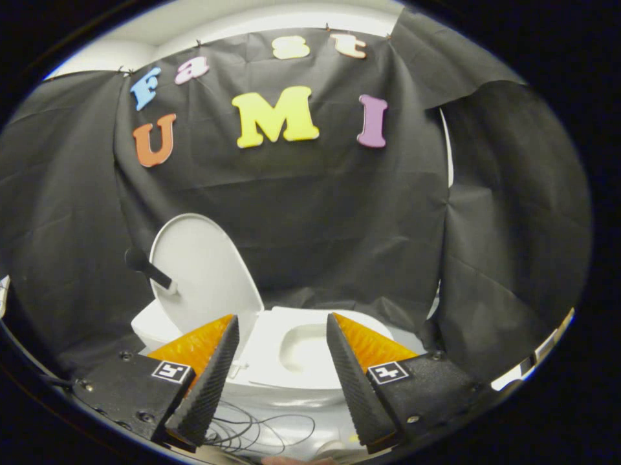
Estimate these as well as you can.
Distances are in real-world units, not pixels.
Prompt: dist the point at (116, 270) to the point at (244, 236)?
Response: 89.1 cm

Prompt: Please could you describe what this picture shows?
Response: A wide-angle view from a two-fingered gripper shows a white toilet with its lid raised in front of black sheeting decorated with colourful letters.

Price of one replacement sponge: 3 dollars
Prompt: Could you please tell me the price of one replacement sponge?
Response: One replacement sponge costs 3 dollars.

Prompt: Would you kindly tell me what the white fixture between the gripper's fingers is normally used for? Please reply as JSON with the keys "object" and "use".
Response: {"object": "toilet", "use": "disposing of human waste by flushing it away"}

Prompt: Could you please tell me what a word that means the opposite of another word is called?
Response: An antonym

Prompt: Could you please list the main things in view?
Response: Toilet, colourful letters, black sheeting, gripper fingers, cables

